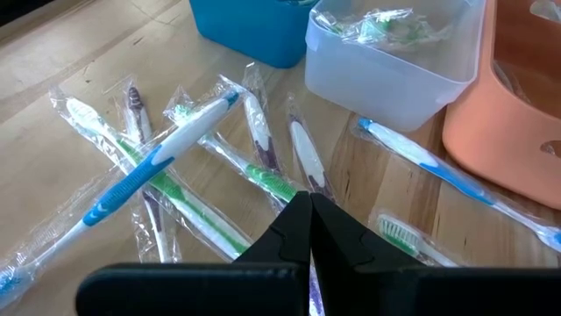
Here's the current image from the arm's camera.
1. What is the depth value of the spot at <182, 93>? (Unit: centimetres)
24.0 cm.
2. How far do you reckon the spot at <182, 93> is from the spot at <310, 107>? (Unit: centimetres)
11.0 cm.
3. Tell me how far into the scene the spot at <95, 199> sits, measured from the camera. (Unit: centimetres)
17.2 cm.
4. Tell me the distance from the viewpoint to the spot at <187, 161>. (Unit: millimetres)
202 mm.
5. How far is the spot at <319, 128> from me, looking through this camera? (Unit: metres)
0.238 m.
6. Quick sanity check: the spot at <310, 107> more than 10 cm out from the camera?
Yep.
